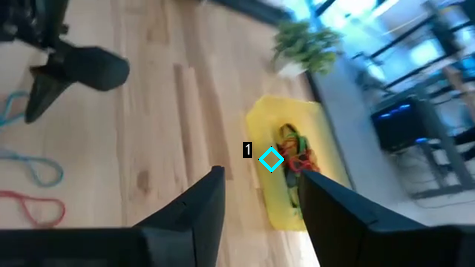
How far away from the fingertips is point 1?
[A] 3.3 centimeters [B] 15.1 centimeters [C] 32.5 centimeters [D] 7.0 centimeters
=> C
